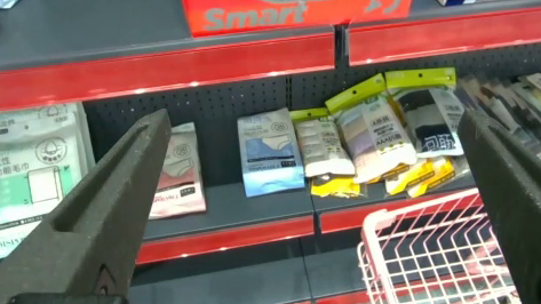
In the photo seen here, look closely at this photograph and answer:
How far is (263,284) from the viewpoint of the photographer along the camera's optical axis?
1.04 meters

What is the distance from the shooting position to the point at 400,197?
727 mm

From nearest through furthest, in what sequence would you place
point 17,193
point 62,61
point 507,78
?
point 62,61 → point 17,193 → point 507,78

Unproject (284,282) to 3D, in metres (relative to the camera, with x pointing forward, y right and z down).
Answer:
(1.040, 0.038, 0.352)

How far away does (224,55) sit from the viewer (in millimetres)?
380

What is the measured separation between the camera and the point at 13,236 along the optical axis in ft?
2.25

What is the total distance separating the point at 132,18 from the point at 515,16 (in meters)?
0.42

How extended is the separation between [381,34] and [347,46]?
39 mm

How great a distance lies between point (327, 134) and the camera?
0.79m

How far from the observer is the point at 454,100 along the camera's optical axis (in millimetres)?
772

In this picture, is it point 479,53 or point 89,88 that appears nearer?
point 89,88

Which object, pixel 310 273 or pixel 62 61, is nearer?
pixel 62 61

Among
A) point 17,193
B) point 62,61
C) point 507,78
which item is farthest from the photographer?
point 507,78

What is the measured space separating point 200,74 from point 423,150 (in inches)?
18.33

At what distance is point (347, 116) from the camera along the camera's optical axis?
808mm

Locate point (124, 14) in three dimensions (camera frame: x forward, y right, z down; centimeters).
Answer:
(41.9, -16.2, -15.3)

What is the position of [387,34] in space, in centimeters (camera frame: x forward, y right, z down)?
(39.2, 12.3, -12.4)

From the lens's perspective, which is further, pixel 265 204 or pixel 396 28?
pixel 265 204

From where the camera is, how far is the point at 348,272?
104.7 cm

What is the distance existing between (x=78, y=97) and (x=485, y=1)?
44.9 centimetres

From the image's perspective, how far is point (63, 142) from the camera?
709mm

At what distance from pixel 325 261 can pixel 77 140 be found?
0.70m

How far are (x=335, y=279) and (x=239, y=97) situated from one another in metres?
0.57
